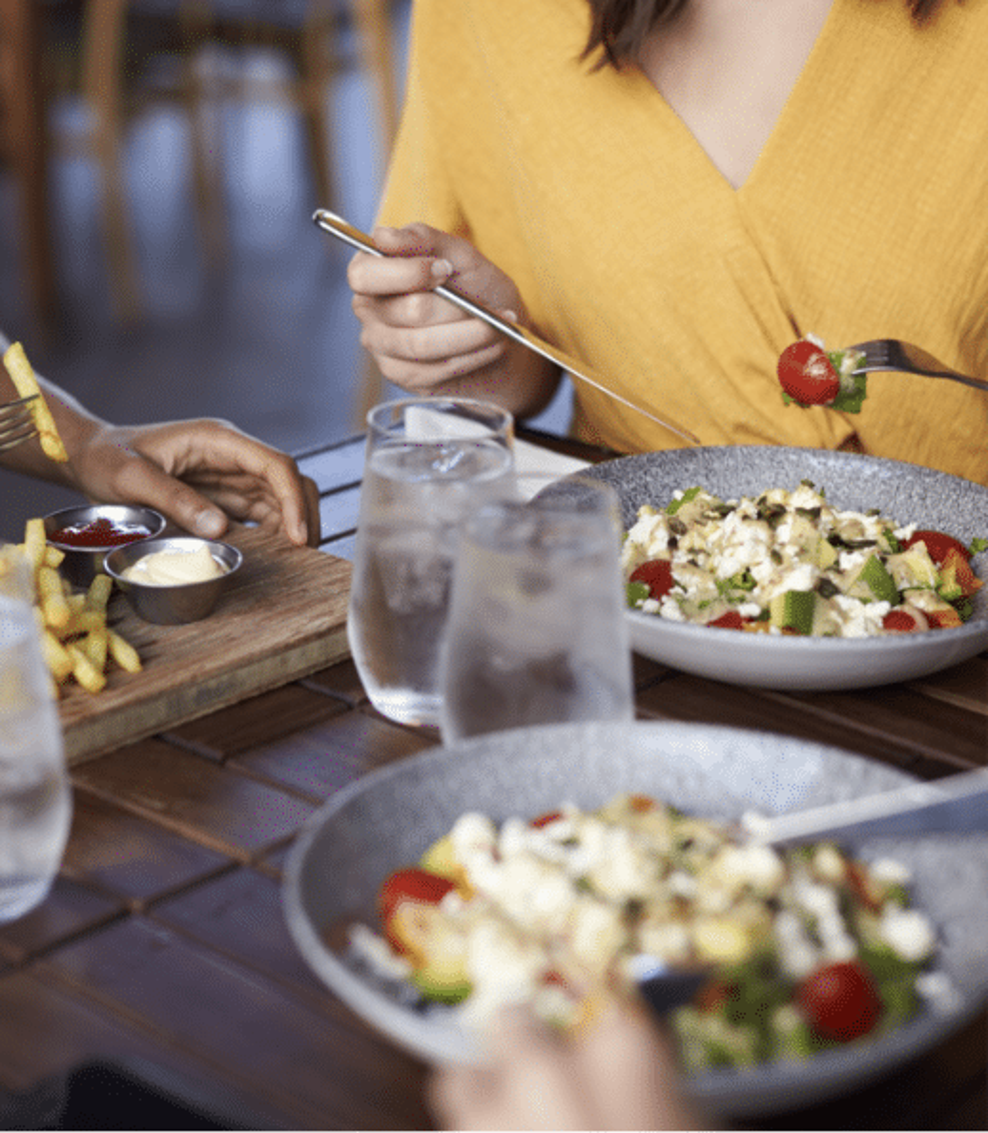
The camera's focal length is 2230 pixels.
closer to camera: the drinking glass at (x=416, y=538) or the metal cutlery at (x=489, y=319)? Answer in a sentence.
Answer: The drinking glass at (x=416, y=538) and the metal cutlery at (x=489, y=319) differ in depth, and the closer of them is the drinking glass.
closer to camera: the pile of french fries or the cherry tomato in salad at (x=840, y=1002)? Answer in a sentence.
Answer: The pile of french fries and the cherry tomato in salad at (x=840, y=1002) differ in depth, and the closer of them is the cherry tomato in salad.
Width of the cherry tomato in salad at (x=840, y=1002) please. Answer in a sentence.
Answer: A gripper closing on the cherry tomato in salad at (x=840, y=1002) needs an opening of about 1.0 inches.
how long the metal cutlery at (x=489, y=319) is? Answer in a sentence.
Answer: The overall length of the metal cutlery at (x=489, y=319) works out to 8.9 inches.
